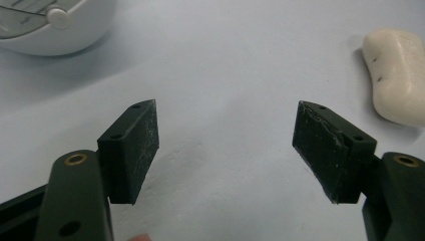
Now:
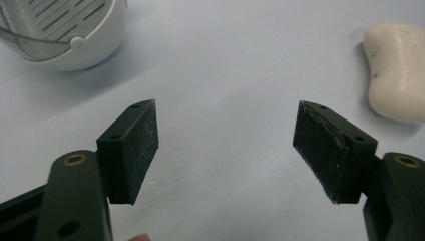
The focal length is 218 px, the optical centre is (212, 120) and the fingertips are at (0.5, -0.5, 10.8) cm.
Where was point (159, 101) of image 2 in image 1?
[159, 101]
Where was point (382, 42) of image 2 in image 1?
[383, 47]
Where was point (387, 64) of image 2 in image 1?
[390, 68]
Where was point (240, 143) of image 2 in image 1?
[244, 145]
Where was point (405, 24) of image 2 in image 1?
[403, 31]
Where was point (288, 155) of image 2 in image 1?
[291, 158]
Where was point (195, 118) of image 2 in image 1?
[197, 118]
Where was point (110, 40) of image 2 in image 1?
[97, 22]
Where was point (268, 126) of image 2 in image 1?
[273, 127]
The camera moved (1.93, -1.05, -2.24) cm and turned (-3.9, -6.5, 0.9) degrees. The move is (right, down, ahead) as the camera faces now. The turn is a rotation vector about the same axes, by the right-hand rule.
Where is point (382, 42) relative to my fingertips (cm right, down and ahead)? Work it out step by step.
Match in image 1: (383, 47)
Lens distortion: small
Without the rotation = (383, 47) rotated by (3.9, 6.5, -0.9) degrees = (431, 18)
Shift in x = 431 - 382 = 49 px
Pixels from centre = 431 - 212 = 219 px
Depth = (focal length * move right - pixels from centre * move ahead) / shift = (218 * 1.93 - 219 * (-2.24)) / 49 = (420.74 - (-490.56)) / 49 = 911.3 / 49 = 18.6 cm
Right of the camera = (x - centre x) * depth / focal length = (382 - 212) * 18.6 / 218 = 14.5 cm
Down from the camera = (y - centre y) * depth / focal length = (42 - 120) * 18.6 / 218 = -6.7 cm
Offset = (right, down, depth) - fingertips = (14.5, -6.7, 18.6) - (0.5, -0.5, 10.8) = (14.0, -6.2, 7.8) cm
Between the fingers? no
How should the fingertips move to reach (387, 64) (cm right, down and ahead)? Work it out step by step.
Match in image 1: (390, 68)
Lens distortion: small
Without the rotation = (390, 68) rotated by (3.9, 6.5, -0.9) degrees = (439, 42)
Shift in x = 439 - 387 = 52 px
Pixels from centre = 439 - 212 = 227 px
Depth = (focal length * move right - pixels from centre * move ahead) / shift = (218 * 1.93 - 227 * (-2.24)) / 52 = (420.74 - (-508.48)) / 52 = 929.22 / 52 = 17.9 cm
Right of the camera = (x - centre x) * depth / focal length = (387 - 212) * 17.9 / 218 = 14.4 cm
Down from the camera = (y - centre y) * depth / focal length = (64 - 120) * 17.9 / 218 = -4.6 cm
Offset = (right, down, depth) - fingertips = (14.4, -4.6, 17.9) - (0.5, -0.5, 10.8) = (13.9, -4.1, 7.1) cm
Between the fingers? no
